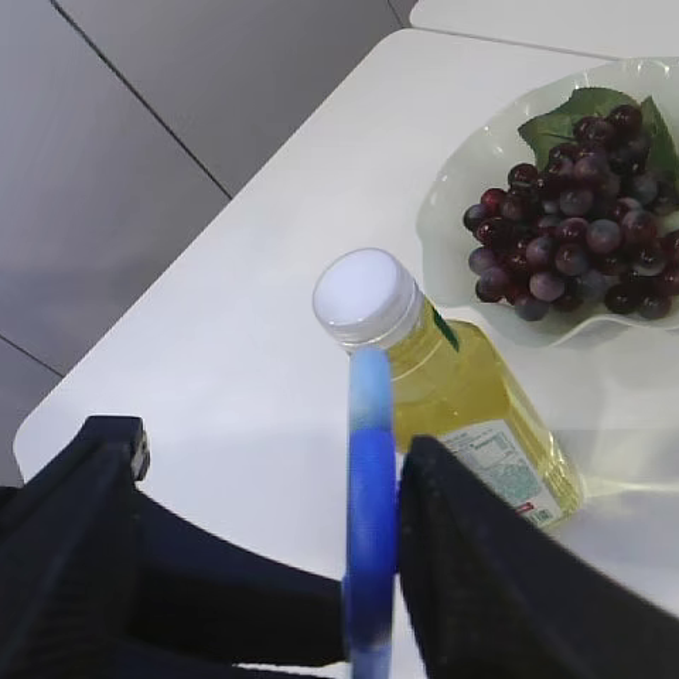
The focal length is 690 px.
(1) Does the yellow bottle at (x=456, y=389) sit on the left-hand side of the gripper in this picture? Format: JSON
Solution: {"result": false}
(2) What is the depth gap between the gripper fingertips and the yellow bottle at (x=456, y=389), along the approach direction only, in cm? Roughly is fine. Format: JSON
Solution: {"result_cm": 16}
